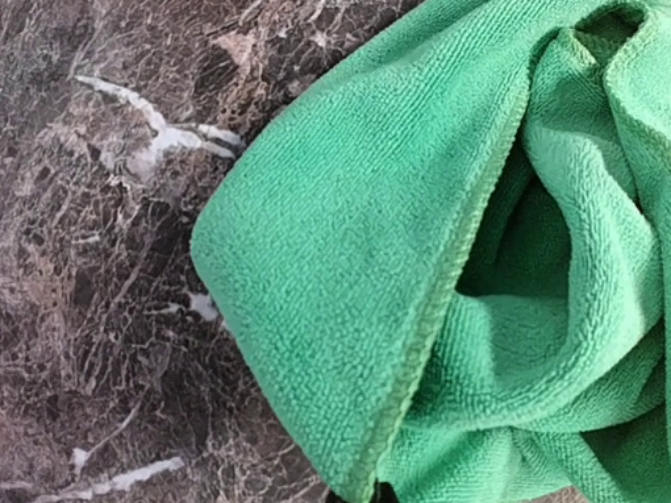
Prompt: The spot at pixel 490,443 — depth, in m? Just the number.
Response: 0.11

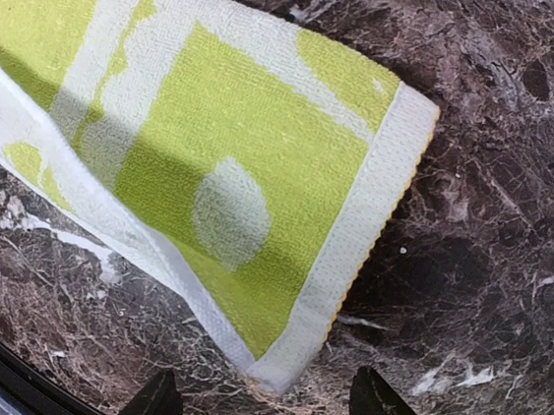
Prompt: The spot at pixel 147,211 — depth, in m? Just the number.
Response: 0.13

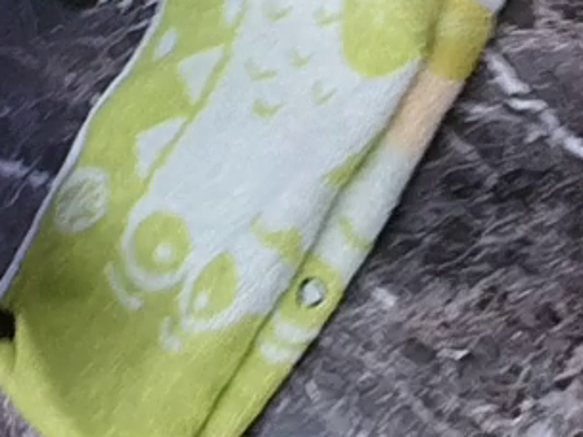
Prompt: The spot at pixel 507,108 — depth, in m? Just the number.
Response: 0.21

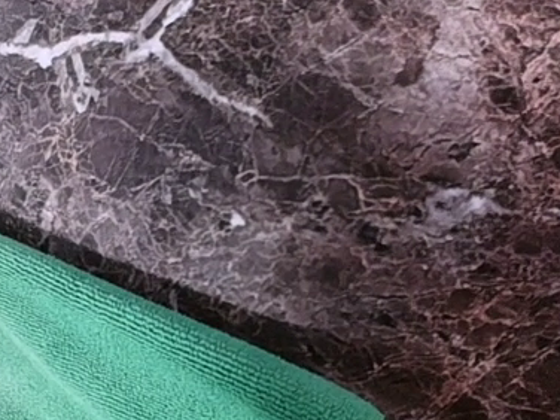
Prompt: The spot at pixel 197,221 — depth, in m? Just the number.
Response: 0.14

